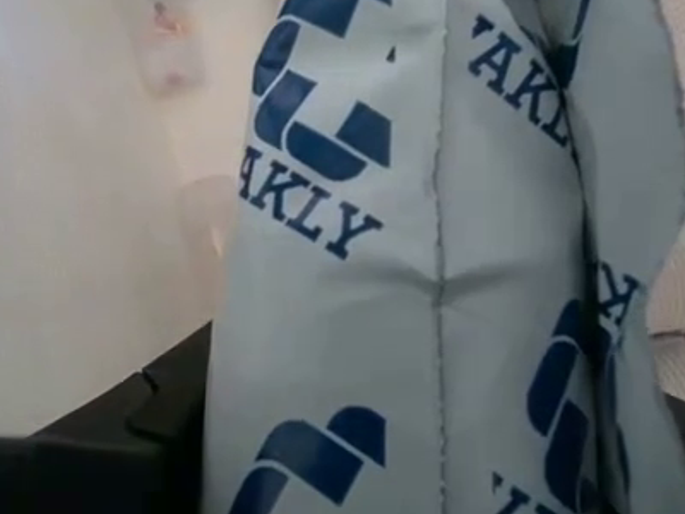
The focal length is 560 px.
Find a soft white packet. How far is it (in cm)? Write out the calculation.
Position in the image: (437, 403)
Endpoints: (238, 224), (679, 224)
Apparent size = 679 - 238 = 441 px
Real size ≈ 4.9 cm
Distance from the camera = focal length * real size / apparent size = 560 * 4.9 / 441 = 6.2 cm
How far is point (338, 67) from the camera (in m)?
0.066
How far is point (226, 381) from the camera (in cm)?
6.3
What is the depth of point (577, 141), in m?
0.065
